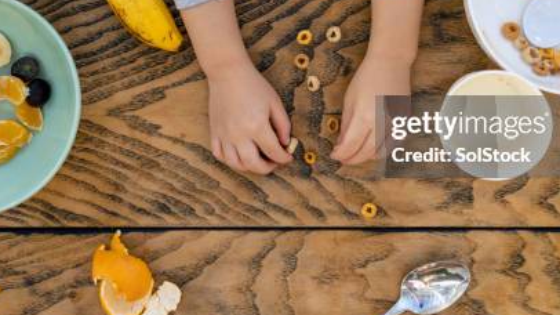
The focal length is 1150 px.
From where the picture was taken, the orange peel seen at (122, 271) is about 33.0 in away.
